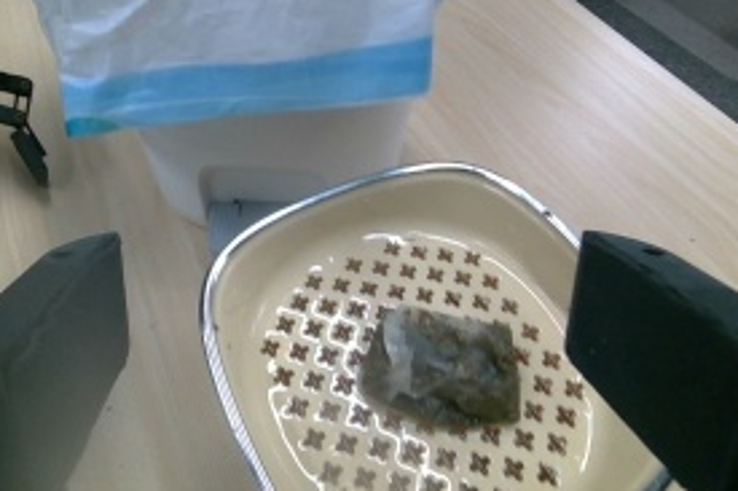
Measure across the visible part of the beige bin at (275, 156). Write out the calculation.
Real span ≈ 14.7 cm
Edge pixels: (157, 179), (402, 144)
Span in the image = √((402 - 157)² + (179 - 144)²) = 247 px
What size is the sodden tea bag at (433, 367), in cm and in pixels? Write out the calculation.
Real span ≈ 5.3 cm
Edge pixels: (366, 356), (517, 382)
Span in the image = √((517 - 366)² + (382 - 356)²) = 153 px
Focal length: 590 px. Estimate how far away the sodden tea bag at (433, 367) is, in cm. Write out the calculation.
Distance = focal length × real span / span in the image = 590 × 5.3 / 153 = 20.4 cm
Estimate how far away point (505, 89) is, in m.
0.465
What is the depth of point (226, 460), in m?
0.296
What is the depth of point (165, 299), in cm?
35.2
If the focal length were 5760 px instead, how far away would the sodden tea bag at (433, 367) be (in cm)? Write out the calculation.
Distance = focal length × real span / span in the image = 5760 × 5.3 / 153 = 199.5 cm
